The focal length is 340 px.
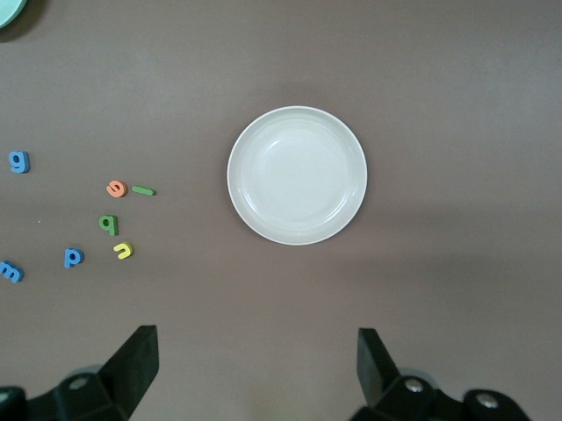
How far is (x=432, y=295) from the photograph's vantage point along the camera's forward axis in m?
0.54

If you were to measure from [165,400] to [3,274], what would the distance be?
0.35 m

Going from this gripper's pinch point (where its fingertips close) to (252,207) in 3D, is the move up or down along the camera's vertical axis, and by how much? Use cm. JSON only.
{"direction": "up", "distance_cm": 6.6}

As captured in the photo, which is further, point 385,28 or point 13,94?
point 13,94

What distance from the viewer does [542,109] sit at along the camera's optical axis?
0.47 metres

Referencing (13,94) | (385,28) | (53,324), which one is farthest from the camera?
(53,324)

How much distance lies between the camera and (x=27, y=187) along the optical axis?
53.1 cm

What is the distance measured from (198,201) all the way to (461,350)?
1.610ft

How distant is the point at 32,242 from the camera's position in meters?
0.55

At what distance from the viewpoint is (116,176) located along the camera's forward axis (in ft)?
1.71

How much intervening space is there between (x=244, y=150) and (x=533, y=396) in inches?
24.68

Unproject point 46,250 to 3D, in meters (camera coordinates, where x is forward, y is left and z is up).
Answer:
(0.553, 0.388, -0.063)

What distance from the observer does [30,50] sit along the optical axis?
19.15 inches

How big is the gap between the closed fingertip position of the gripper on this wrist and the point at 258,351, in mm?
449

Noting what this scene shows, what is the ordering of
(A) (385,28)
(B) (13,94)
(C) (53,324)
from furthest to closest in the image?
1. (C) (53,324)
2. (B) (13,94)
3. (A) (385,28)

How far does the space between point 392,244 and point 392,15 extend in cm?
32.4

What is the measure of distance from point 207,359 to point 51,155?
415 mm

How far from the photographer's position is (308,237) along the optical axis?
0.51 meters

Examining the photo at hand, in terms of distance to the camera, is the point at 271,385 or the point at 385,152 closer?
the point at 385,152

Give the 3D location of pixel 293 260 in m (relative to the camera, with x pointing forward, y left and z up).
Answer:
(0.536, -0.016, -0.076)

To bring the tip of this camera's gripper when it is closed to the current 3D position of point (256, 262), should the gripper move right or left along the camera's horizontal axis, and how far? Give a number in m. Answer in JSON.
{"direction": "left", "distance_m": 0.031}

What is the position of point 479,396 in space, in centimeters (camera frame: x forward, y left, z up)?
(9.8, -5.7, -5.4)

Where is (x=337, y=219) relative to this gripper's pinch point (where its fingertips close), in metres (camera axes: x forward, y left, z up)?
(0.340, -0.091, 0.048)

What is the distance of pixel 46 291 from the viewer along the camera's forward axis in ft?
1.87

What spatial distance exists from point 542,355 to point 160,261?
2.103 feet

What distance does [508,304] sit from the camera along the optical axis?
0.54m

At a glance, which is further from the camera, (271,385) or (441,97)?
(271,385)
